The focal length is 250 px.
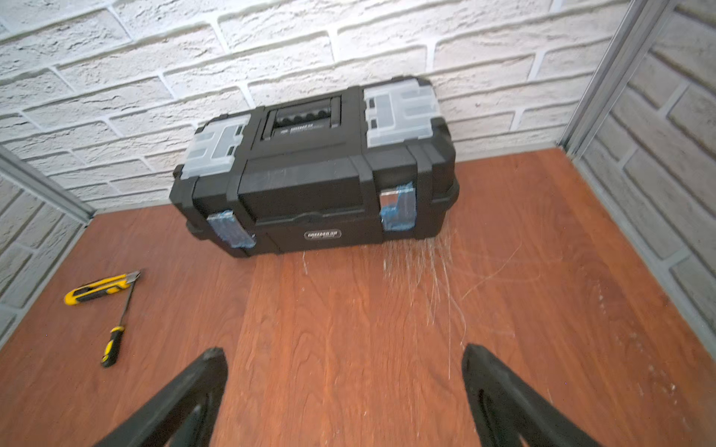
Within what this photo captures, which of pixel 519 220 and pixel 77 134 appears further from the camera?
pixel 77 134

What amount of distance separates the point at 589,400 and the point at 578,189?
0.30 metres

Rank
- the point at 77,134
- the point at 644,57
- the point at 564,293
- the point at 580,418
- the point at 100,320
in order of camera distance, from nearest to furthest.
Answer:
the point at 580,418, the point at 564,293, the point at 644,57, the point at 100,320, the point at 77,134

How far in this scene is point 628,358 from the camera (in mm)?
295

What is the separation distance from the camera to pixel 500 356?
32.0 cm

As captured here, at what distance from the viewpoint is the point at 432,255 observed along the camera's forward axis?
41.0 centimetres

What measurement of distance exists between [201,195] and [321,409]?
12.05 inches

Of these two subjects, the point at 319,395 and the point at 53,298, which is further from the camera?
the point at 53,298

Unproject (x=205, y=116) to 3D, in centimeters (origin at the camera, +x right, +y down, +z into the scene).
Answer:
(-27.4, -18.6, 48.1)

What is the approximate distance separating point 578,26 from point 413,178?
1.129 ft

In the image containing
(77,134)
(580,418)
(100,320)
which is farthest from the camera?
(77,134)

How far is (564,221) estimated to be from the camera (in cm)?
40.2

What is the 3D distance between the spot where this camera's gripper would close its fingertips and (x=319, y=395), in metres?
0.30

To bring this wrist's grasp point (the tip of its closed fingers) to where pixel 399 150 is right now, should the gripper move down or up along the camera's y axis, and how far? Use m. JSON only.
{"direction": "up", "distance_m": 0.132}

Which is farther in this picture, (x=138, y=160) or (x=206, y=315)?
(x=138, y=160)

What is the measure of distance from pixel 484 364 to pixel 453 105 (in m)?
0.46

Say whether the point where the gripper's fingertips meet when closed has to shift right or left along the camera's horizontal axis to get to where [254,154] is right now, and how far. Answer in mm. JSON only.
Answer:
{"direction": "left", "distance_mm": 133}

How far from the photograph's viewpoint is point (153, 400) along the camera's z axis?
0.07 meters

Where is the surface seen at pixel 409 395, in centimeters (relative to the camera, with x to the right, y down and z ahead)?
(7.7, 20.5, 31.6)

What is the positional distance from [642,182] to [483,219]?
9.93 inches

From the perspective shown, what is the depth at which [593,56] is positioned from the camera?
40.1cm

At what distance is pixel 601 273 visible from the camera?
1.147 feet

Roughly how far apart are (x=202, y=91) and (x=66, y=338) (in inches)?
19.55

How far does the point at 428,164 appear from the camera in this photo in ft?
0.98

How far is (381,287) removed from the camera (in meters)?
0.40

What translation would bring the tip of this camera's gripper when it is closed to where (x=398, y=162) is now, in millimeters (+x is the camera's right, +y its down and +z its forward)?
(60, -115, 208)

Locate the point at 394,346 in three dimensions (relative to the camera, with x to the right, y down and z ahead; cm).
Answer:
(6.5, 16.4, 35.0)
